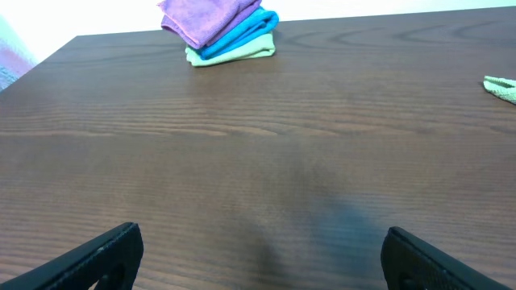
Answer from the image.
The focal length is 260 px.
Up/down to aim the gripper at the blue cloth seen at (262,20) (camera frame) ... up
the blue cloth side-to-side offset from the fingertips ... right 0.4 cm
axial distance tip to the blue cloth ... 42.0 cm
